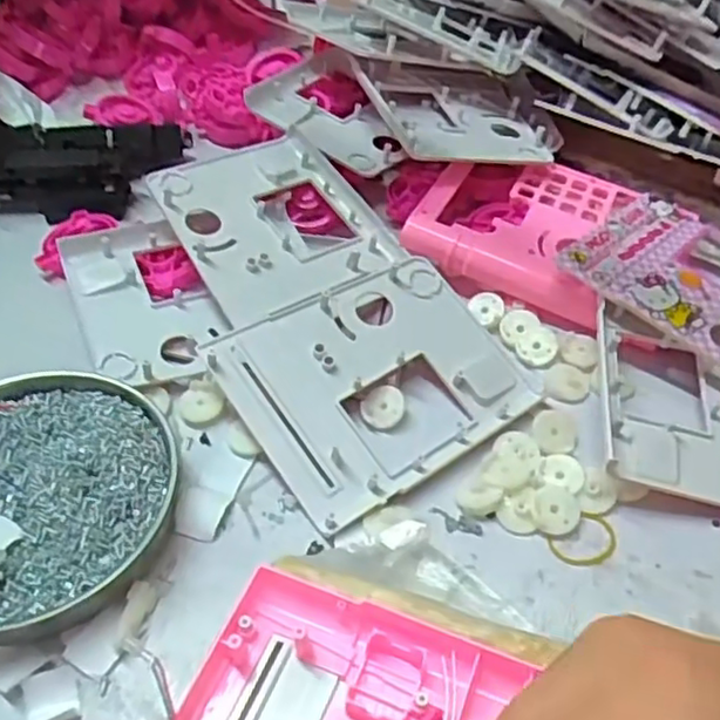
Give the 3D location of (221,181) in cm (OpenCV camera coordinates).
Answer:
(-8.7, -11.2, 47.8)

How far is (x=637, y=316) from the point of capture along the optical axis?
40.4 centimetres

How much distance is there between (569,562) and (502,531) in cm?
3.2

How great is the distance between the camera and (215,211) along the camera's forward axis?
46.2 cm

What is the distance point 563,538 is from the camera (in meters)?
0.35

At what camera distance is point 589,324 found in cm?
43.6

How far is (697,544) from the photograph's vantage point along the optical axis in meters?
0.35

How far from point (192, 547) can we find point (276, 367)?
3.85 inches

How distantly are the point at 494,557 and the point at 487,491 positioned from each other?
0.03 meters

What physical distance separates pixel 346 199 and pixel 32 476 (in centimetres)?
24.7

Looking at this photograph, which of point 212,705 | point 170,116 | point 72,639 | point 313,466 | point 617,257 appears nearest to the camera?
point 212,705

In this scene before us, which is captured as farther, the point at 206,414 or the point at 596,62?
the point at 596,62

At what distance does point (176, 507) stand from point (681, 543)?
0.774 ft

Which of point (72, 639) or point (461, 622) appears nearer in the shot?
point (461, 622)

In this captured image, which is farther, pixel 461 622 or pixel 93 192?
pixel 93 192

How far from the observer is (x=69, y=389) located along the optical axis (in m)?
0.39

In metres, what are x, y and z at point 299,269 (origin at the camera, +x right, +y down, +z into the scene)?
(-0.036, -0.054, 0.452)

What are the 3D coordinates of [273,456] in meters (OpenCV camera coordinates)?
(-0.042, 0.047, 0.375)

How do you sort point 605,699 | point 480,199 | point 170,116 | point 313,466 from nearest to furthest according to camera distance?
point 605,699, point 313,466, point 480,199, point 170,116

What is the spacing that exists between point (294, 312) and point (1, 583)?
18.9 cm

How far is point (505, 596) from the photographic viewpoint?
33.0 centimetres

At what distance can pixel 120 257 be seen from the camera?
18.02 inches

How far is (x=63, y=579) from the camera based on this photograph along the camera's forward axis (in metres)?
0.33
